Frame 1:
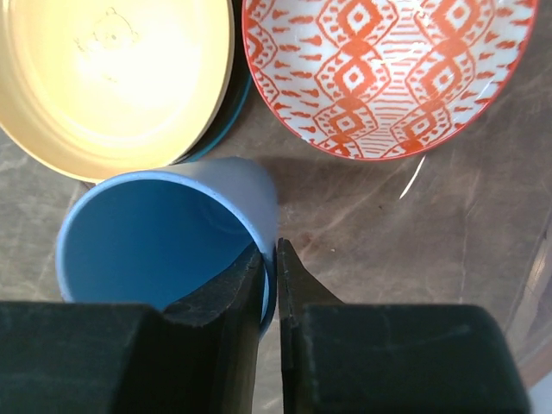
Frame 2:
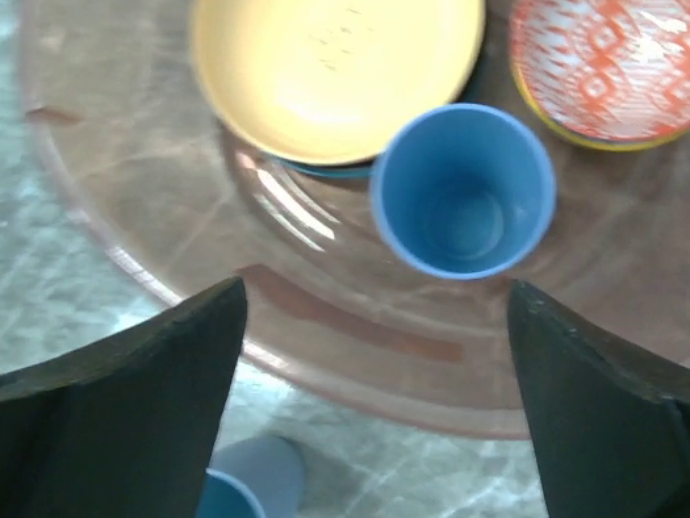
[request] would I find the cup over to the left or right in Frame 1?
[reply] Left
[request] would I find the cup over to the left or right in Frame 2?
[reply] Right
